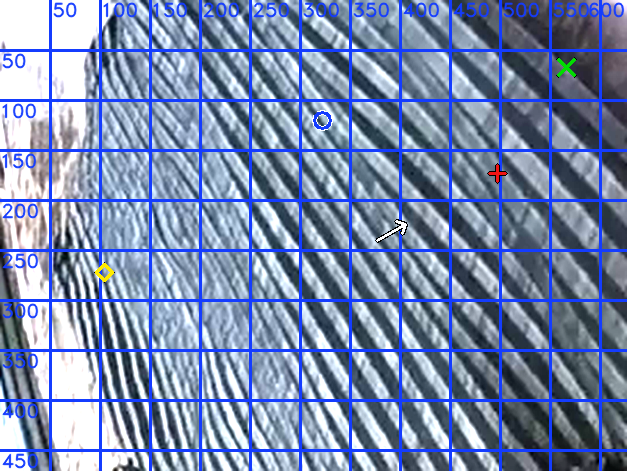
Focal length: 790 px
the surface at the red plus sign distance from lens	10 centimeters
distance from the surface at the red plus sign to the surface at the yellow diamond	16 centimeters
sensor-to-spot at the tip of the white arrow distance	12 centimeters
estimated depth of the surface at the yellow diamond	24 centimeters
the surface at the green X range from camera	10 centimeters
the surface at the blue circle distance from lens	14 centimeters
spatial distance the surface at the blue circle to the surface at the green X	5 centimeters
